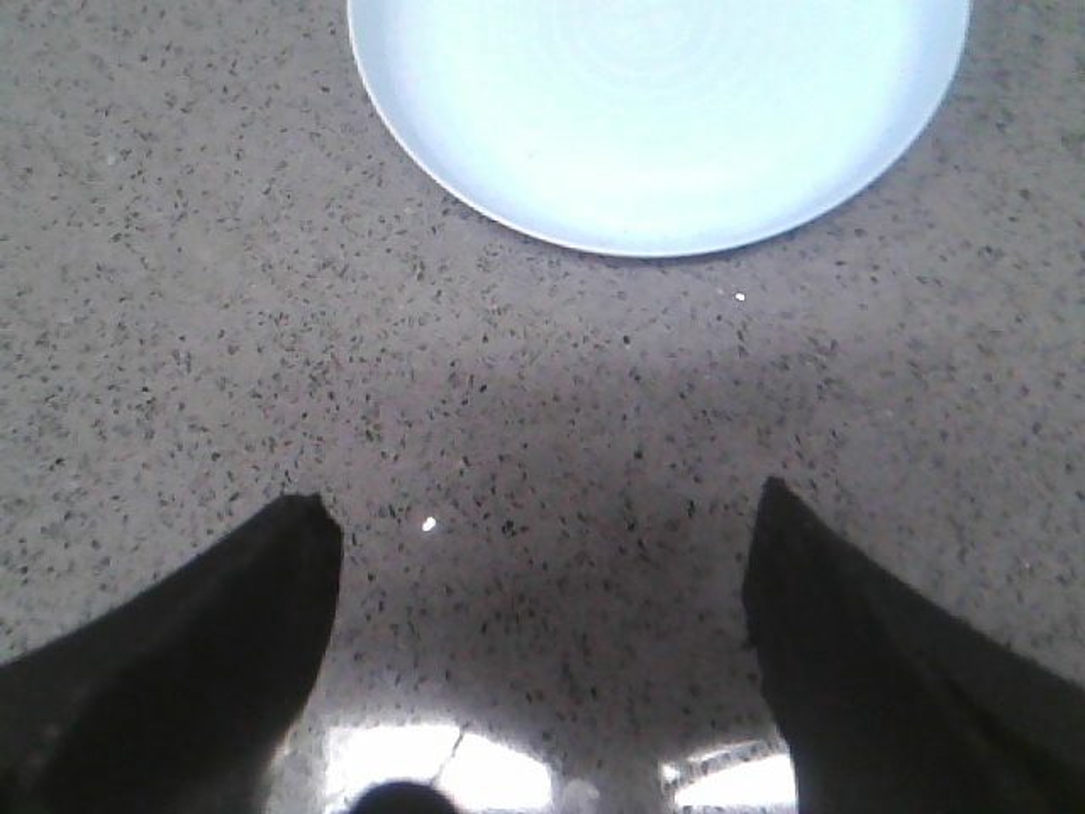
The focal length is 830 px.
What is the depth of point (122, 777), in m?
0.069
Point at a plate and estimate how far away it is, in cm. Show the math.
Location: (641, 128)
Edges: (389, 128), (923, 128)
Span in the image = 923 − 389 = 534 px
True span ≈ 15.2 cm
Distance = focal length × true span / span in the image = 830 × 15.2 / 534 = 23.6 cm
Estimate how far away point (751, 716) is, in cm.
20.8
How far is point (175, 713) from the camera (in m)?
0.077
